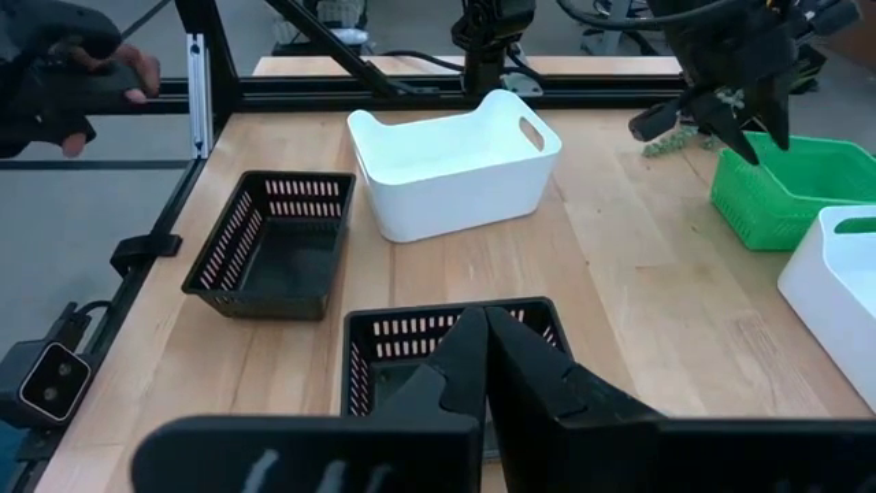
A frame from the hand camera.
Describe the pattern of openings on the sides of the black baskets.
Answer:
rows of narrow vertical slots
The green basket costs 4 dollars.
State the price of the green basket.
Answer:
4 dollars
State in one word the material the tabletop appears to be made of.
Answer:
wood
Suppose you drive the end effector forward by 0.1 m. Would you still come up short of the loose black basket at pixel (400, 348)? (Y/N)
Answer:
Y
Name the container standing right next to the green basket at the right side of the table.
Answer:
a white bin
